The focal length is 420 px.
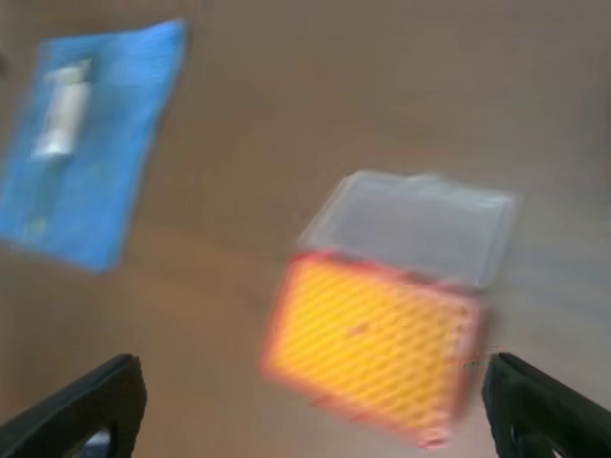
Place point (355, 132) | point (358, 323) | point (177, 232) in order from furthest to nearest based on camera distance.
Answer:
point (177, 232) → point (355, 132) → point (358, 323)

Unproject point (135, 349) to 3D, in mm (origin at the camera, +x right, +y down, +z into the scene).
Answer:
(-171, 122, 422)

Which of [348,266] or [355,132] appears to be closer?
[348,266]

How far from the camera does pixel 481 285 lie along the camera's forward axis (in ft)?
0.931

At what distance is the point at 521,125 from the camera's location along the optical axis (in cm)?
29.7

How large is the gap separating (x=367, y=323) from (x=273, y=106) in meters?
0.248

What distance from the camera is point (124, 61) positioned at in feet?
1.803

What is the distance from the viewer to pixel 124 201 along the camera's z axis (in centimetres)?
48.4

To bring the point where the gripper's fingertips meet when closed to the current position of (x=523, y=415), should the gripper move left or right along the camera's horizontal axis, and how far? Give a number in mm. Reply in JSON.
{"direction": "right", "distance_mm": 40}

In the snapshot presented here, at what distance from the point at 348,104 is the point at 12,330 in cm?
50.3

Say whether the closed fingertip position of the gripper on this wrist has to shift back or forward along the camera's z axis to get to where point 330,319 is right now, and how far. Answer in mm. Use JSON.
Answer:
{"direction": "forward", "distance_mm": 169}

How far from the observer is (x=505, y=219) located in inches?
11.27

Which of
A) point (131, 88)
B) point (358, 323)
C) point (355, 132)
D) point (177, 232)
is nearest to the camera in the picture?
point (358, 323)

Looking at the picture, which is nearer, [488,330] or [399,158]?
[488,330]

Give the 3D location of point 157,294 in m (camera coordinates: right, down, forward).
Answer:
(-0.151, 0.067, 0.426)

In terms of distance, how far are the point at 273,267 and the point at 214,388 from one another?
11.8 cm

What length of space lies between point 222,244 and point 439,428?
253mm

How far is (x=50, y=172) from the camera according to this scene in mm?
573

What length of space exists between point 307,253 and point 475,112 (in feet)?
0.553

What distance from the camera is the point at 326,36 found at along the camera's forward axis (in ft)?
1.319

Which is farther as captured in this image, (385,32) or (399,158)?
(385,32)

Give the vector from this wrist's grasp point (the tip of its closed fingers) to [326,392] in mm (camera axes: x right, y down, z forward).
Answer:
(11, 71, 159)

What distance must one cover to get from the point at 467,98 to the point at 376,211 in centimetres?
11.2

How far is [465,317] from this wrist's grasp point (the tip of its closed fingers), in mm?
158

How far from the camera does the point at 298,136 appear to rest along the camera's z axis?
389mm

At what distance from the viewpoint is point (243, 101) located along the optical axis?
0.433m

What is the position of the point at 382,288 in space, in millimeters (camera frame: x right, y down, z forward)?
(48, 37, 256)
